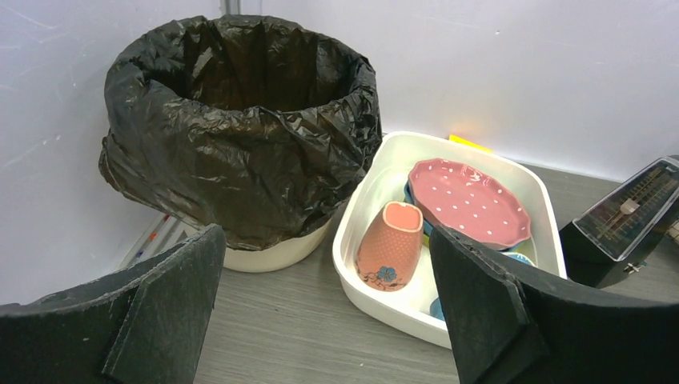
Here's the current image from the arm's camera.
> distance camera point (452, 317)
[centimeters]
12.3 centimeters
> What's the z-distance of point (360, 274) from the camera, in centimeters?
45.8 centimeters
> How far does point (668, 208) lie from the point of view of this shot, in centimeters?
42.1 centimeters
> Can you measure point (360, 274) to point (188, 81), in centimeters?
32.3 centimeters
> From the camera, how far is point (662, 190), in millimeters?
424 millimeters
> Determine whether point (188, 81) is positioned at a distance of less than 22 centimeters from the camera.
no
